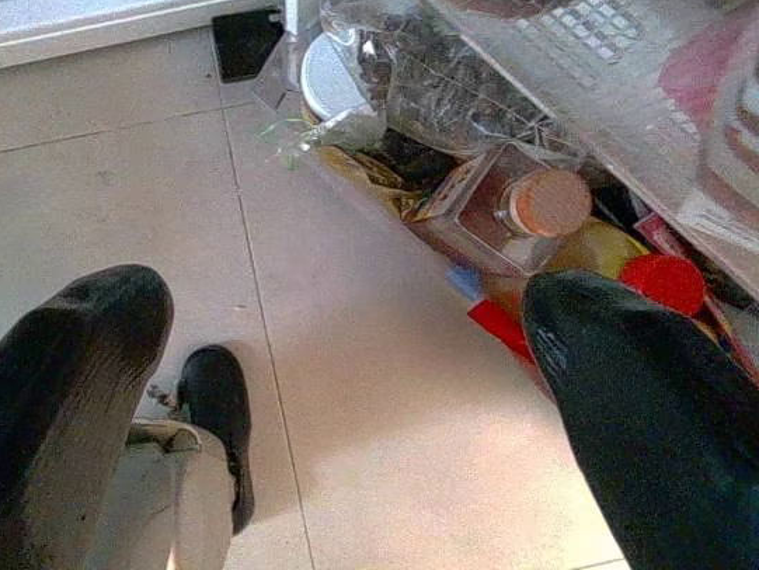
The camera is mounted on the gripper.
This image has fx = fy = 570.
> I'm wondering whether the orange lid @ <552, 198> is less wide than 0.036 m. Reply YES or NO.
NO
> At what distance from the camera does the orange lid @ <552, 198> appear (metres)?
Depth: 0.400 m.
